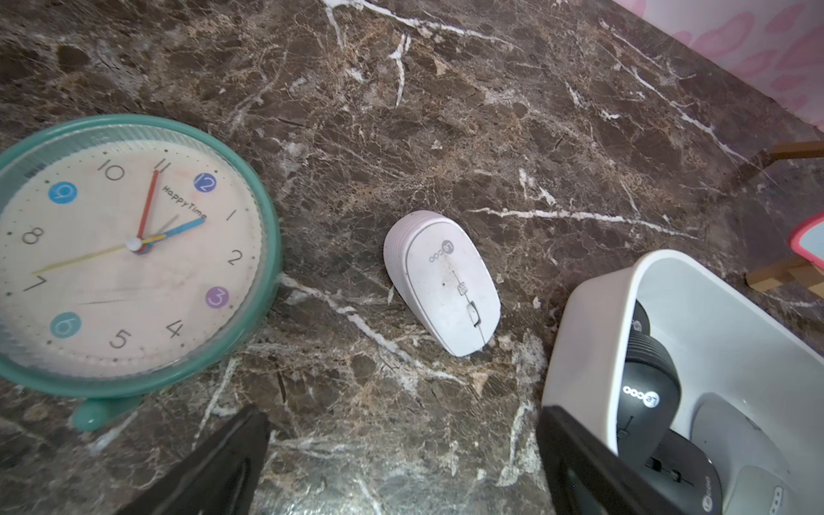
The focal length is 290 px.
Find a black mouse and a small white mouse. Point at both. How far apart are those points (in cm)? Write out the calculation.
Black mouse: pixel (650, 387), depth ≈ 17.2 cm
Small white mouse: pixel (439, 274), depth ≈ 18.1 cm
Offset across the image ≈ 14.0 cm
Depth offset = 18.1 - 17.2 = 0.9 cm
Distance = √(offset across the image² + depth offset²) = √(14.0² + 0.9²) = 14.0 cm
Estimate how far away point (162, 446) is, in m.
0.148
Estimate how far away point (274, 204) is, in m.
0.192
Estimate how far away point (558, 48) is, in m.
0.315
